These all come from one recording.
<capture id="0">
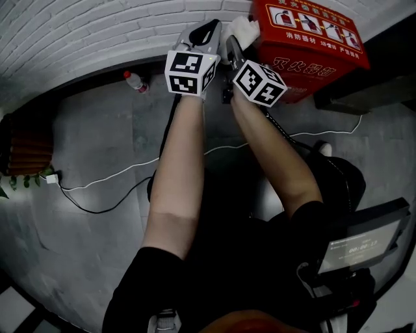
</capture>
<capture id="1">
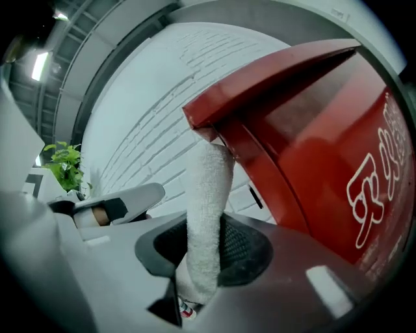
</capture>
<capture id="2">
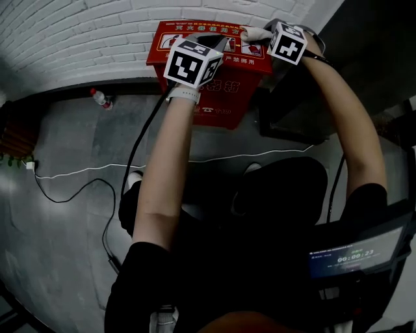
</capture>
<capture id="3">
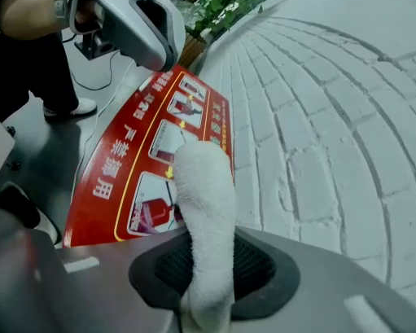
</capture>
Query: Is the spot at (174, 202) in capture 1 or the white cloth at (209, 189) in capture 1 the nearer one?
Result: The white cloth at (209, 189) in capture 1.
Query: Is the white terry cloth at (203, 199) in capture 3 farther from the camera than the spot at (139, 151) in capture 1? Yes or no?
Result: No.
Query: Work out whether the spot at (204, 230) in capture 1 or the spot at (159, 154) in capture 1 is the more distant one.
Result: The spot at (159, 154) in capture 1.
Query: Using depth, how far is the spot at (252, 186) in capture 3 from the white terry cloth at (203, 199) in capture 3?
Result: About 0.176 m.
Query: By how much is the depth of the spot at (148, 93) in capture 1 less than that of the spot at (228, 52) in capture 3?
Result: 0.332 m.
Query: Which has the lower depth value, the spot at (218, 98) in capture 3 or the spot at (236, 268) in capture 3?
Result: The spot at (236, 268) in capture 3.
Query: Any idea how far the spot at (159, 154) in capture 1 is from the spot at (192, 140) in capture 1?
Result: About 0.157 m.
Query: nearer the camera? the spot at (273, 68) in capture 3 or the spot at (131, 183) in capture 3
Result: The spot at (131, 183) in capture 3.
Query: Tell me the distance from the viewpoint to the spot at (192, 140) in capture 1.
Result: About 0.339 m.
